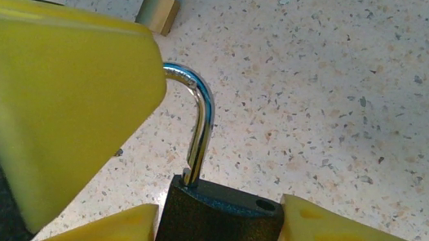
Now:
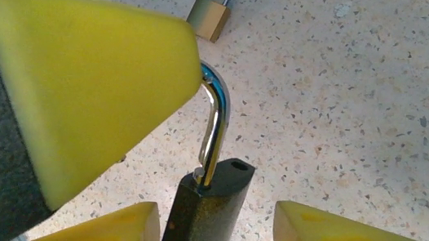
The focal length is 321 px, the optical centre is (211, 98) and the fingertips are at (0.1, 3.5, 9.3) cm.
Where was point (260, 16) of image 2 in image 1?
[209, 8]
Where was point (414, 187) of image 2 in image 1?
[357, 165]
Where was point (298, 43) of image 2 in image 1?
[245, 32]
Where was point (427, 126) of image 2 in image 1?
[367, 105]
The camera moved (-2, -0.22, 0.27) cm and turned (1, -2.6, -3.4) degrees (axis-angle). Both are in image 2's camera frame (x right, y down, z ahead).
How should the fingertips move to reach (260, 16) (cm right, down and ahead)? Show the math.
Same point in image 1: (209, 8)
Lens distortion: small
Without the rotation = (209, 8) rotated by (-1, 2.6, 3.4) degrees = (229, 14)
Disparity in x = 229 − 260 = -31 px
Pixels from centre = 229 − 211 = 18 px
Depth = (focal length × move right − pixels from centre × move ahead) / disparity = (321 × (-2) − 18 × 0.27) / (-31) = (-642 − 4.86) / (-31) = -646.86 / (-31) = 20.9 cm
Right of the camera = (x − centre x) × depth / focal length = (260 − 211) × 20.9 / 321 = 3.2 cm
Down from the camera = (y − centre y) × depth / focal length = (16 − 98) × 20.9 / 321 = -5.3 cm
From the fingertips = (right, down, depth) − fingertips = (3.2, -5.3, 20.9) − (0.1, 3.5, 9.3) = (3.1, -8.8, 11.6) cm
Between the fingers? no
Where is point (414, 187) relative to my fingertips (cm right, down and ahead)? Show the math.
Same point in image 1: (357, 165)
Lens distortion: small
Without the rotation = (357, 165) rotated by (-1, 2.6, 3.4) degrees = (371, 182)
Disparity in x = 371 − 414 = -43 px
Pixels from centre = 371 − 211 = 160 px
Depth = (focal length × move right − pixels from centre × move ahead) / disparity = (321 × (-2) − 160 × 0.27) / (-43) = (-642 − 43.2) / (-43) = -685.2 / (-43) = 15.9 cm
Right of the camera ≈ 10.2 cm
Down from the camera ≈ 4.5 cm
From the fingertips = (right, down, depth) − fingertips = (10.2, 4.5, 15.9) − (0.1, 3.5, 9.3) = (10.1, 1.0, 6.6) cm
Between the fingers? no
